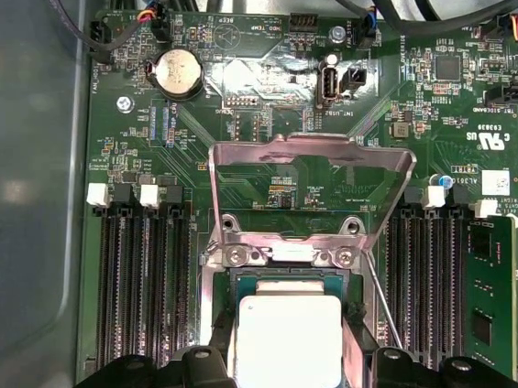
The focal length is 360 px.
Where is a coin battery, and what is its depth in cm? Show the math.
Position in the image: (179, 75)
Edges: (161, 53), (192, 96)
Span in pixels = √((192 − 161)² + (96 − 53)²) = 53 px
Real span ≈ 2.3 cm
Depth = focal length × real span ÷ span in pixels = 360 × 2.3 ÷ 53 = 15.6 cm
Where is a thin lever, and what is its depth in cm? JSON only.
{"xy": [384, 305], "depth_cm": 15.9}
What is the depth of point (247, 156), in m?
0.161
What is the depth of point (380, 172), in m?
0.165
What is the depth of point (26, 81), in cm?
12.0
